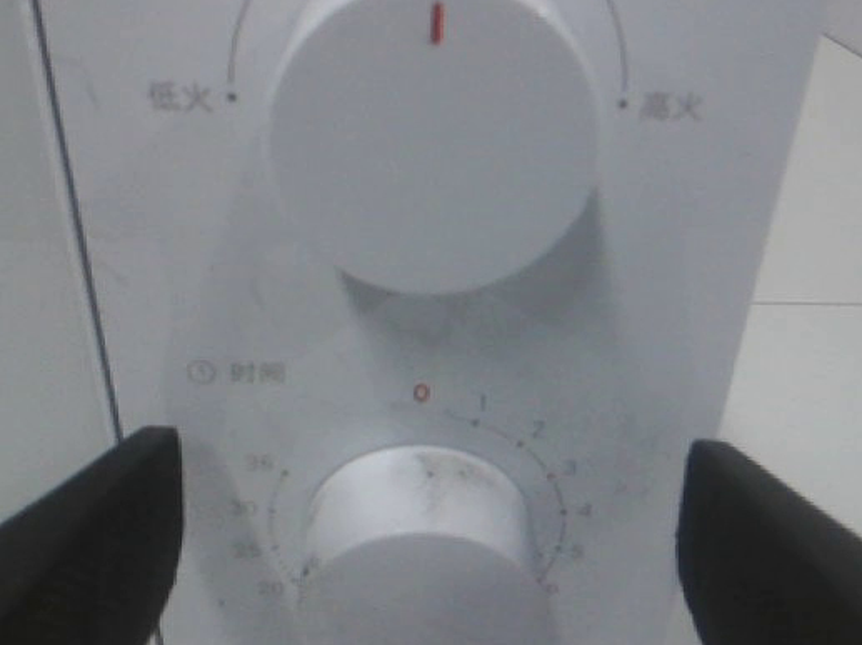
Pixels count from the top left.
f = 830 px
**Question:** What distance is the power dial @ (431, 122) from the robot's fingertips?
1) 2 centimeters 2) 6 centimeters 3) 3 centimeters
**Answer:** 2

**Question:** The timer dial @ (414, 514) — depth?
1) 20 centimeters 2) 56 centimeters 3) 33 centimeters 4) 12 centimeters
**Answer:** 4

